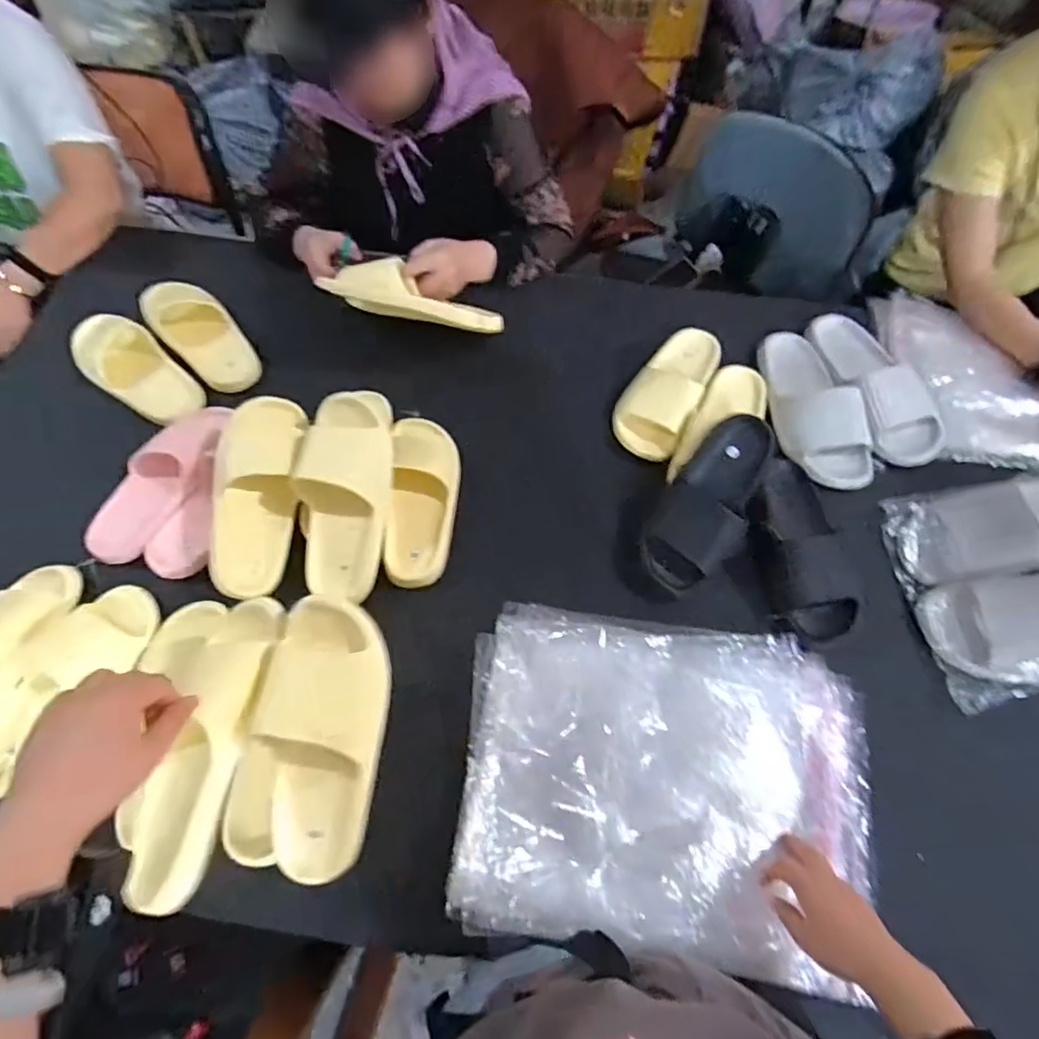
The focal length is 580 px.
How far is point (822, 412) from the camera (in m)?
0.81
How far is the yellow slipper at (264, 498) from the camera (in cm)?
74.8
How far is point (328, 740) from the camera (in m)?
0.51
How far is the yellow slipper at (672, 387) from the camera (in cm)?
86.2
